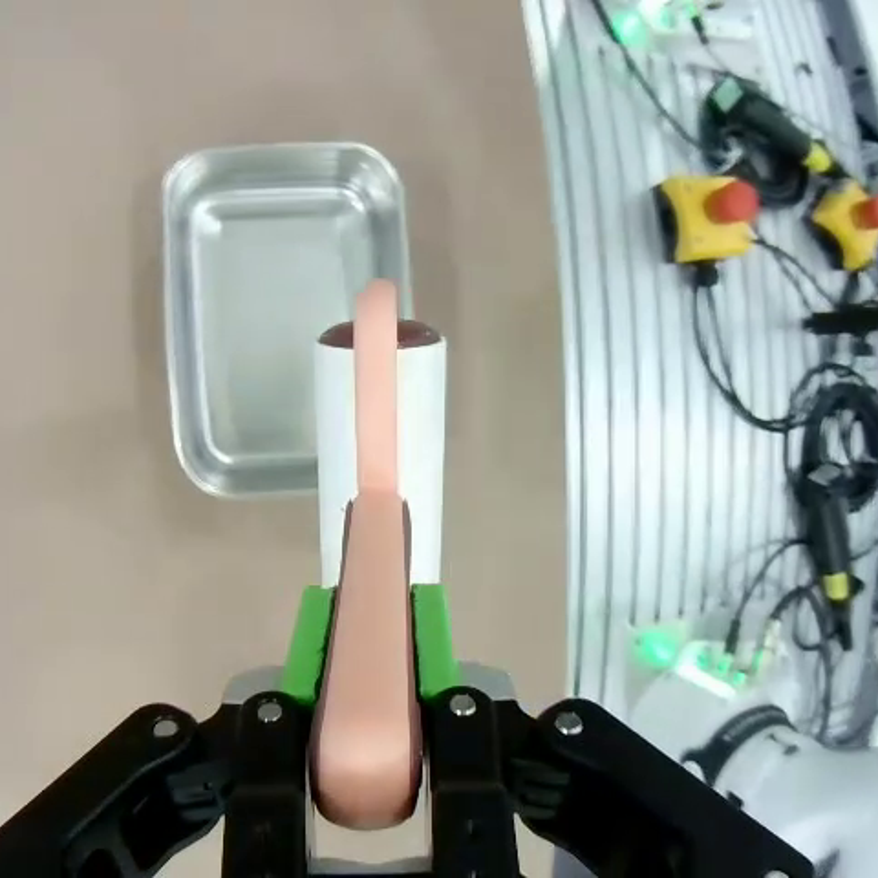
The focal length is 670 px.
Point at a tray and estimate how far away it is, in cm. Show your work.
Position in the image: (280, 229)
Edges: (282, 146), (295, 493)
Span in the image = √((295 - 282)² + (493 - 146)²) = 347 px
Real span ≈ 18.6 cm
Distance = focal length · real span / span in the image = 670 · 18.6 / 347 = 35.9 cm
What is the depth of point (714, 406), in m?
0.611
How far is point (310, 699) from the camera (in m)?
0.113
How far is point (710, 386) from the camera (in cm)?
60.8
